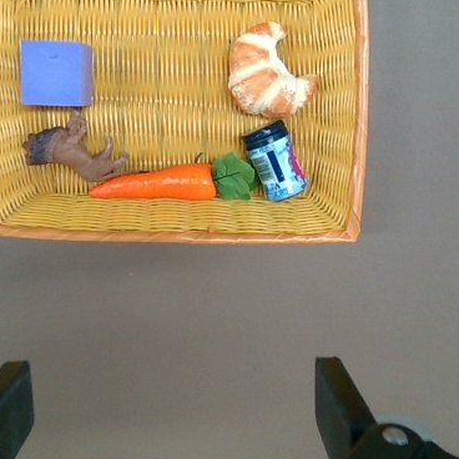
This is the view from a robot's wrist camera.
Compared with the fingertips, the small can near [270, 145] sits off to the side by seventy-eight millimetres to the right.
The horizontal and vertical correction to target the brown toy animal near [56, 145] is one hundred forty-six millimetres to the left and sixty-seven millimetres up.
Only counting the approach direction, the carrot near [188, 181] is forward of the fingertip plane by three hundred fifty-six millimetres.
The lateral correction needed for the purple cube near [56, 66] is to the left.
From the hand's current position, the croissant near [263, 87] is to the right.
